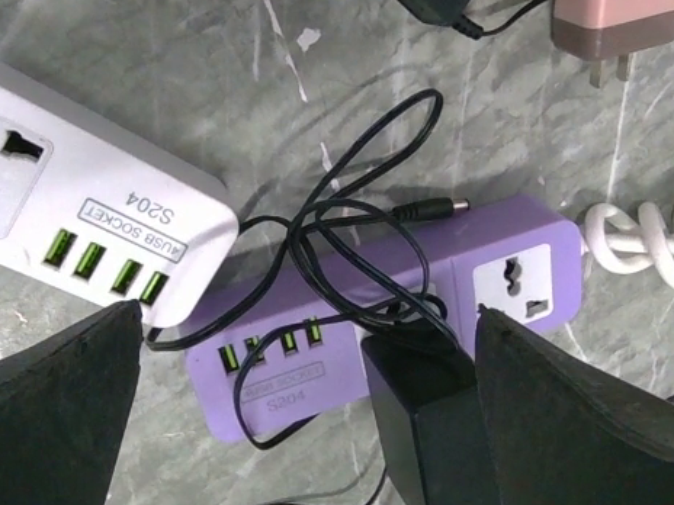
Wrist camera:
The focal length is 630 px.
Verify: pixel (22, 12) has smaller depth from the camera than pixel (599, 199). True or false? True.
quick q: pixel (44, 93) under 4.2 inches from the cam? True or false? False.
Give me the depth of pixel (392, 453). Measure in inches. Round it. 9
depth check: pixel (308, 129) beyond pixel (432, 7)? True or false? True.
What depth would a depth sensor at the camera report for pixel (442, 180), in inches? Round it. 10
